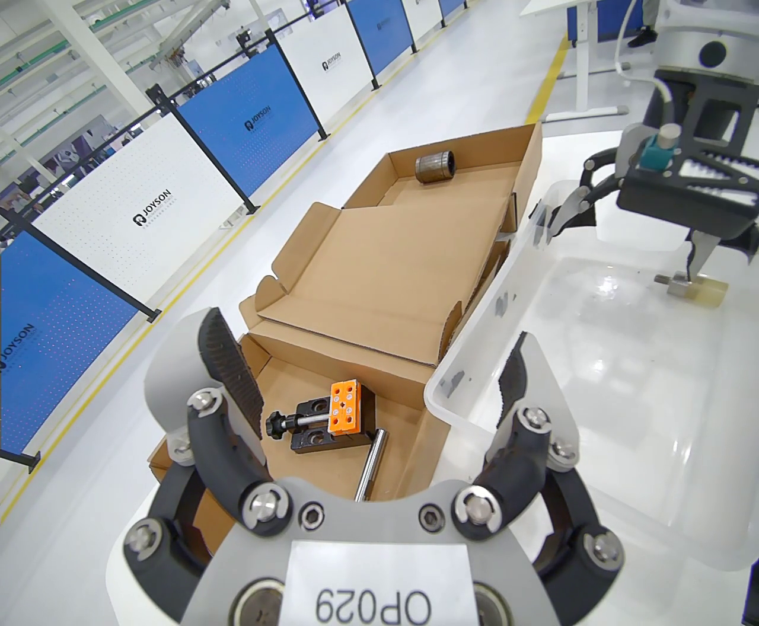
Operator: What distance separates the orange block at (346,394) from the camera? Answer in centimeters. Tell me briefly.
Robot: The distance between the lens and the orange block at (346,394) is 31.3 cm.
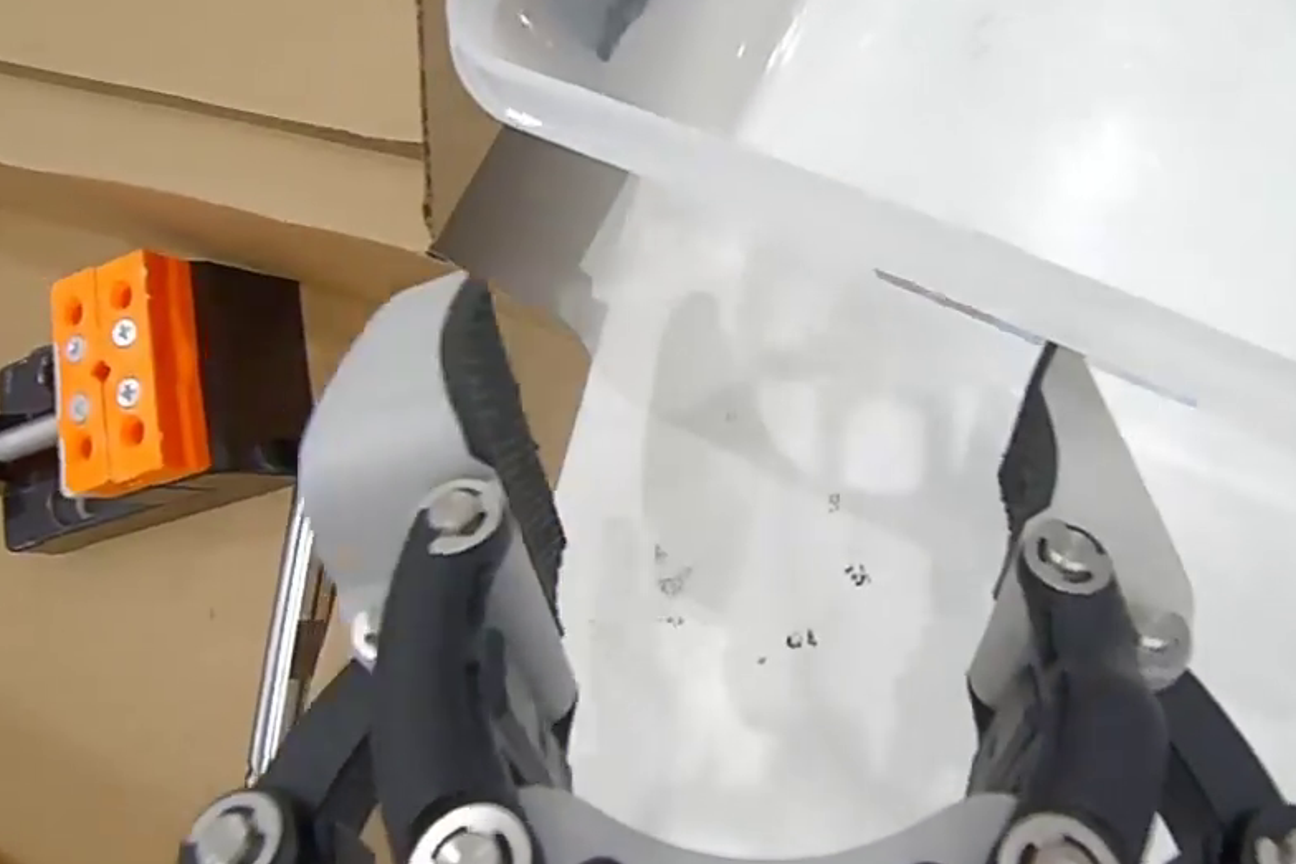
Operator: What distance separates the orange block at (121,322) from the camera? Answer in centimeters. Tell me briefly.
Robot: The distance between the lens and the orange block at (121,322) is 19.0 cm.
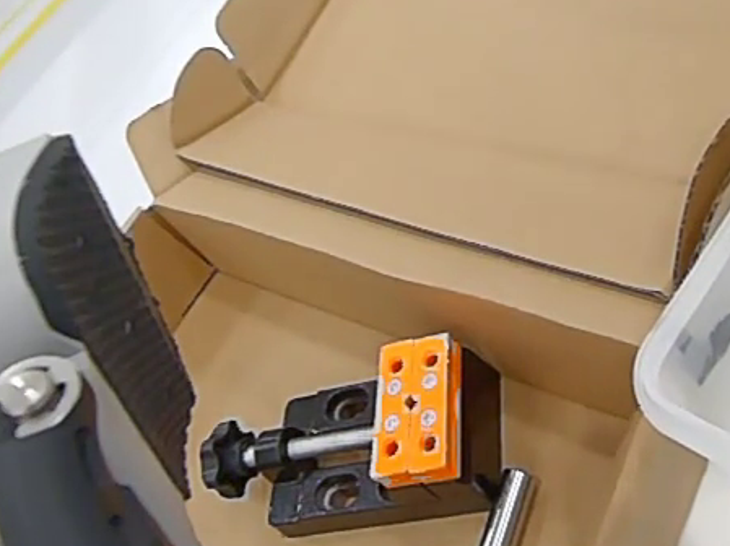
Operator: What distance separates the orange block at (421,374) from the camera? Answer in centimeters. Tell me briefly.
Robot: The distance between the lens and the orange block at (421,374) is 31.4 cm.
